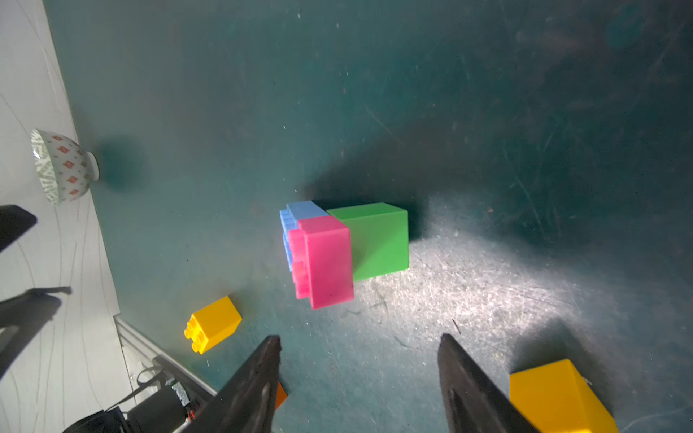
the green brick seen at (376,223) relative to the jaws, all three axes please
No need to be exact. Answer: 12 mm to the right, 26 mm up and 50 mm forward
I need to line up with the pink cube seen at (321,239). How far sideways? No need to be exact. Answer: 14 mm to the left
Which way is the yellow cube seen at (213,323) from the gripper, left or right? Answer: left
Distance the end effector must still advance to come level with the yellow cube seen at (213,323)? No need to be exact. Answer: 121 mm
